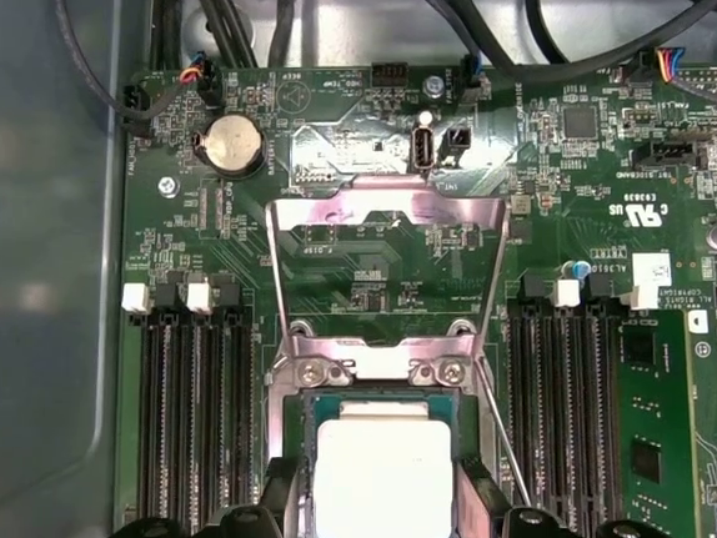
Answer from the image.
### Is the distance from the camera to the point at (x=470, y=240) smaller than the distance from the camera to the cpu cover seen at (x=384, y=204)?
no

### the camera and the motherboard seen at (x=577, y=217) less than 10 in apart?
yes

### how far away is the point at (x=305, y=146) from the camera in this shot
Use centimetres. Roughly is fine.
18

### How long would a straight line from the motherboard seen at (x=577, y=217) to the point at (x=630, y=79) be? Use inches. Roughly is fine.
2

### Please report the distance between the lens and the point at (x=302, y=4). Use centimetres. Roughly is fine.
20

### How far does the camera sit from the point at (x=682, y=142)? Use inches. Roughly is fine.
7

